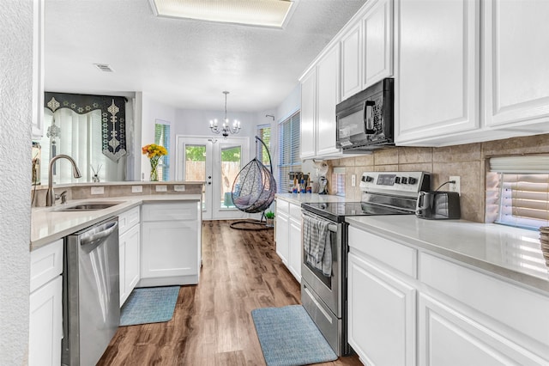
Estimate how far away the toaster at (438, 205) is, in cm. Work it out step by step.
Edge pixels: (416, 206), (460, 205)
Physical size ≈ 25.1 cm
Apparent size = √((460 - 416)² + (206 - 205)²) = 44 px
Focal length ≈ 300 px
Depth = focal length × physical size / apparent size = 300 × 25.1 / 44 = 171.1 cm
